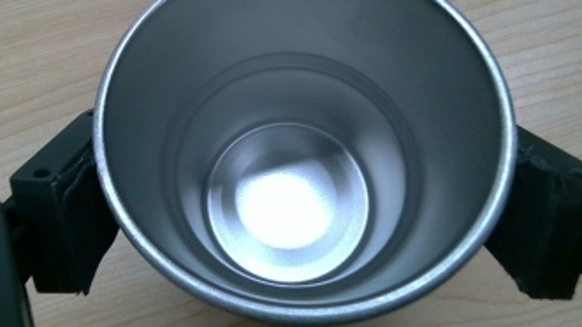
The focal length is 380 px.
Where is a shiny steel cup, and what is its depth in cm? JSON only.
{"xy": [305, 127], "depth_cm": 13.0}
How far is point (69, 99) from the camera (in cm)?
17.8
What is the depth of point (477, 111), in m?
0.073
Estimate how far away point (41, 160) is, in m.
0.073
